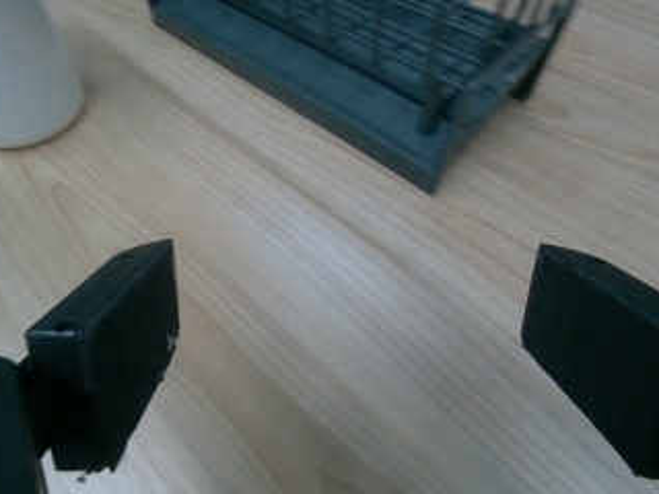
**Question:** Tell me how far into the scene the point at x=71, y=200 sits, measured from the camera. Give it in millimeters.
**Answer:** Roughly 210 mm from the viewpoint.

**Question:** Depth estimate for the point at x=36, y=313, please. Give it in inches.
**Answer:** About 6.9 in from the camera.

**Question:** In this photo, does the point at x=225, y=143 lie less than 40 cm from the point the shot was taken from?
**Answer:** Yes

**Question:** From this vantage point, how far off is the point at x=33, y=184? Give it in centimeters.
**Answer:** Looks like 21.6 cm.

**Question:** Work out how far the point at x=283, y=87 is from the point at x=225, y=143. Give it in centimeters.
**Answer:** Best guess: 4.4 cm.

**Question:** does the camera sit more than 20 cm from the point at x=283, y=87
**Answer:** Yes

